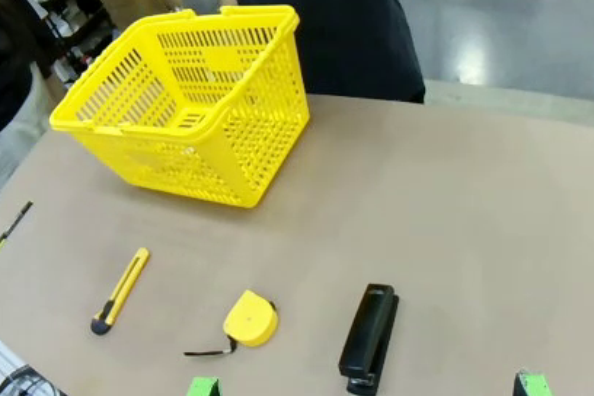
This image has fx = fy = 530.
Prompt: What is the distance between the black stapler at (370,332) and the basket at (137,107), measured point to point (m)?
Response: 0.585 m

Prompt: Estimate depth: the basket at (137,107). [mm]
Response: 834 mm

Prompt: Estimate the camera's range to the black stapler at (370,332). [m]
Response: 0.533 m

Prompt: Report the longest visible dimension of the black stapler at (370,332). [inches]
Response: 4.7 in

